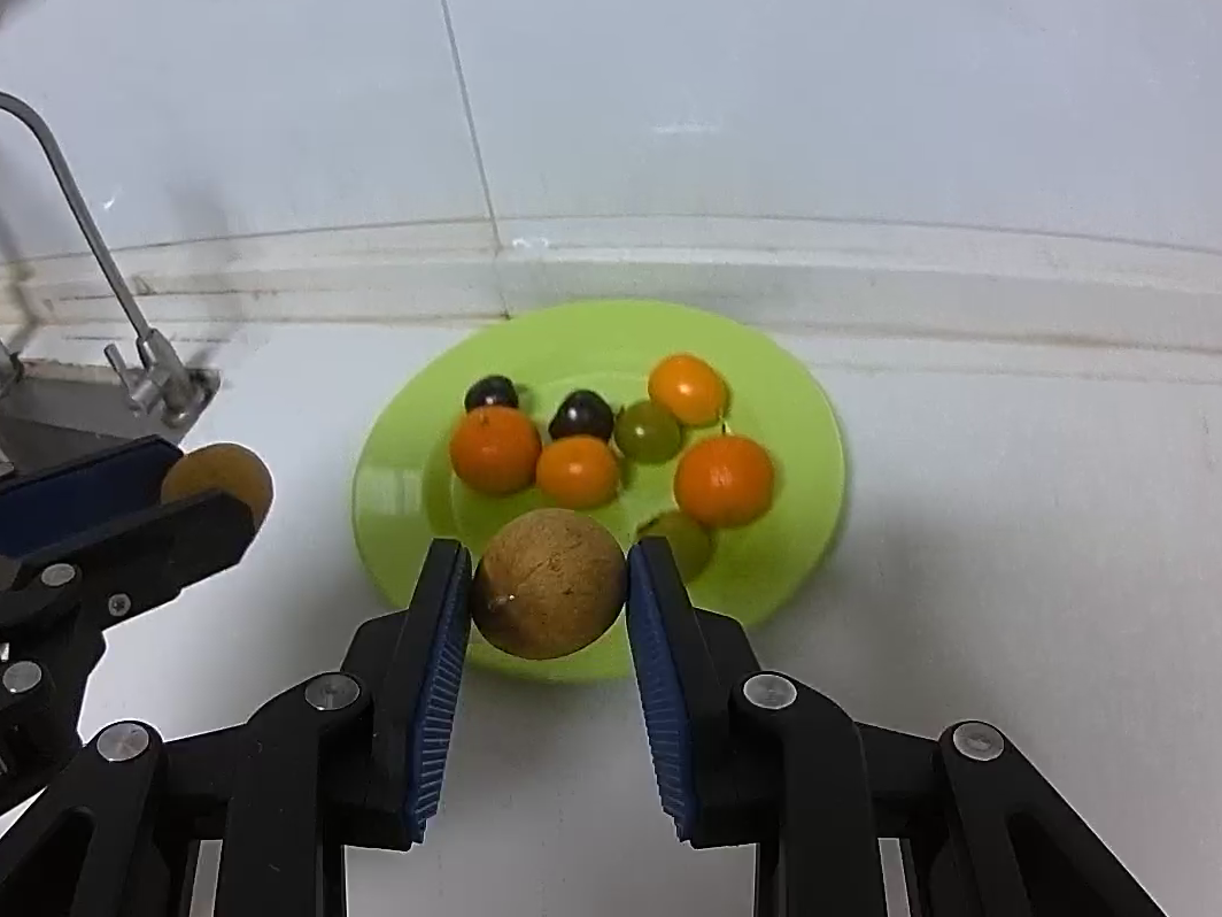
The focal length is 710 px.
Using the wrist camera's axes, express the position of the dark purple fruit at pixel column 585, row 414 relative to the green plate at pixel column 407, row 492 as left/right, up/down and forward/back distances. Roughly is fine.
8 cm to the right, 4 cm up, 0 cm back.

I need to know whether the orange at pixel column 495, row 446 is too wide for fingers that open to 2 cm. Is it? (yes/no)
Yes.

left or right: which way should the faucet at pixel column 164, row 388 move to be centred horizontally in the shot?
Right.

In the picture, would the faucet at pixel column 164, row 388 be moved right or left to get to the orange at pixel column 495, row 446?
Right.

